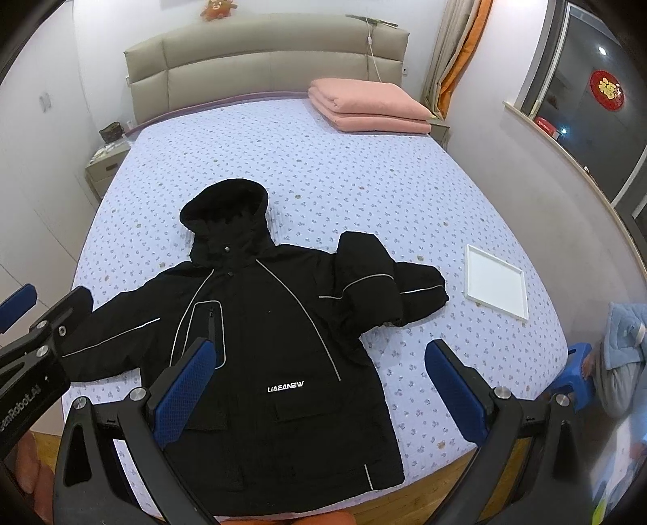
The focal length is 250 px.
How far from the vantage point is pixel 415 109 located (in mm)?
1119

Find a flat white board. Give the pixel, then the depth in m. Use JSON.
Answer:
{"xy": [495, 282], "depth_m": 0.693}

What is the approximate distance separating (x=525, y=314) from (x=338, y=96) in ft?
4.11

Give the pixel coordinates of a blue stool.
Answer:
(574, 375)

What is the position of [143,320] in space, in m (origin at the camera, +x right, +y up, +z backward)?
(-0.458, -0.132, -0.504)

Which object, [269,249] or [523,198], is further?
[523,198]

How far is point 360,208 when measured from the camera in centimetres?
80.0

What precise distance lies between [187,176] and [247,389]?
32.14 inches

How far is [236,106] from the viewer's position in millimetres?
1250

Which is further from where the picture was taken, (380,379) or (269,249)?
(269,249)

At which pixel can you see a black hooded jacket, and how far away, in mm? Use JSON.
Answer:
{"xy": [275, 323], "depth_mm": 550}

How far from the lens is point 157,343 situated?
0.48 meters

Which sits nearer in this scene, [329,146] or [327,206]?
[327,206]

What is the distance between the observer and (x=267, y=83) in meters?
1.23

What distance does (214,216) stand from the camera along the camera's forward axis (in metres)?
0.68

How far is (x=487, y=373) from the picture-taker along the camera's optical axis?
0.53 m

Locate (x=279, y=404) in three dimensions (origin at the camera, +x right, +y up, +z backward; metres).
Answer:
(-0.090, -0.274, -0.443)

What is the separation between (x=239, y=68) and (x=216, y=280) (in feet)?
4.53

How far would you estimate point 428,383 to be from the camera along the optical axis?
0.52 meters

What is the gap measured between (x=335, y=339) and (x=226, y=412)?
28.6cm
